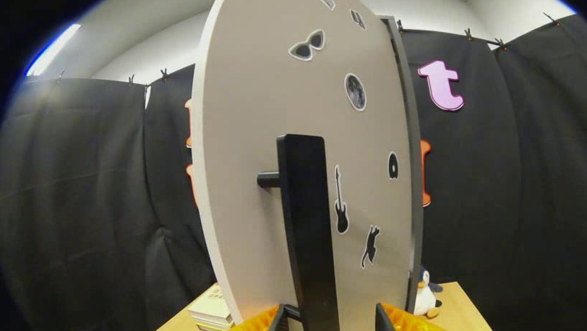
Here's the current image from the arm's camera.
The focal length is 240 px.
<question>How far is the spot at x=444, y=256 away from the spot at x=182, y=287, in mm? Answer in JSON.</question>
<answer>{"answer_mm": 1204}</answer>
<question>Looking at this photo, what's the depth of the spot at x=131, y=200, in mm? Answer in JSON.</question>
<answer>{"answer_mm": 913}</answer>
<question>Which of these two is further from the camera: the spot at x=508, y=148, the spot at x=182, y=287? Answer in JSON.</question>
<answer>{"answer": "spot at x=182, y=287"}</answer>
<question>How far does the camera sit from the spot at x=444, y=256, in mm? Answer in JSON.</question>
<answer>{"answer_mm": 755}</answer>
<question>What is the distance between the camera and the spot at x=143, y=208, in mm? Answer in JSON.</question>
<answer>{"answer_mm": 938}</answer>
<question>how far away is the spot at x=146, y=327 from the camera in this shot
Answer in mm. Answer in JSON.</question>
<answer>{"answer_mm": 740}</answer>
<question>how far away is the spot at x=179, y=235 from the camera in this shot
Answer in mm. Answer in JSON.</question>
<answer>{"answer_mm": 935}</answer>
